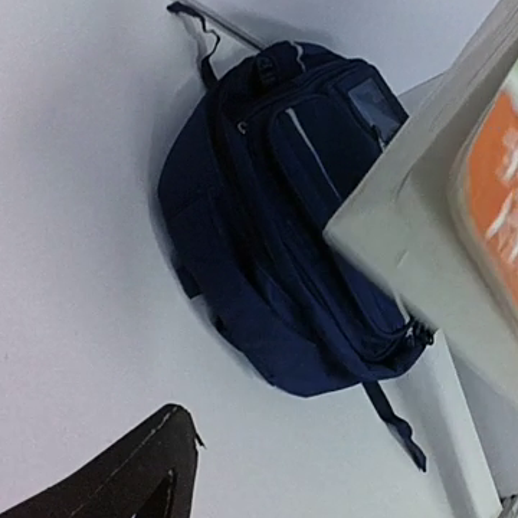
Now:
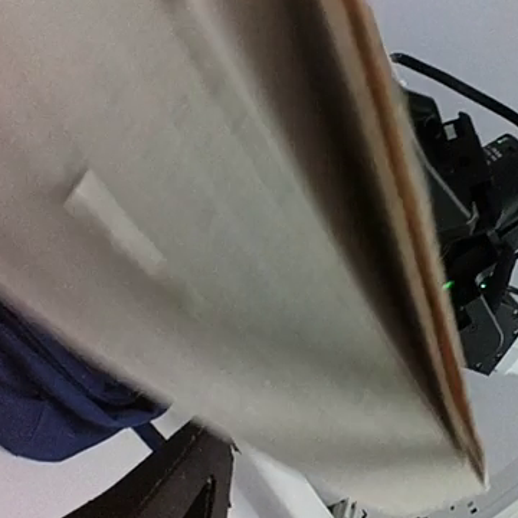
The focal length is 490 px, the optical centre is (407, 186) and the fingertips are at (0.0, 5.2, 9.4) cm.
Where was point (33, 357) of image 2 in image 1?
[318, 307]
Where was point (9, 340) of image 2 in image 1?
[303, 291]
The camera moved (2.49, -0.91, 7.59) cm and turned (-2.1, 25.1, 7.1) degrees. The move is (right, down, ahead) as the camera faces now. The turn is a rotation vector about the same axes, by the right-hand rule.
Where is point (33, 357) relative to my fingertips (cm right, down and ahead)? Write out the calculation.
In image 1: (318, 307)
Lens distortion: too large to triangulate
Estimated depth: about 22.5 cm
Right of the camera: about -22.7 cm
Down from the camera: about 10.4 cm
Offset = (right, down, depth) - fingertips = (-22.7, 10.4, 22.5) - (0.0, 5.2, 9.4) = (-22.7, 5.2, 13.1) cm
Between the fingers? no
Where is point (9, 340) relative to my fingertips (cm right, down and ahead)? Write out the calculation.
In image 1: (303, 291)
Lens distortion: too large to triangulate
Estimated depth: about 21.4 cm
Right of the camera: about -23.6 cm
Down from the camera: about 9.1 cm
Offset = (right, down, depth) - fingertips = (-23.6, 9.1, 21.4) - (0.0, 5.2, 9.4) = (-23.6, 3.9, 12.0) cm
Between the fingers? no
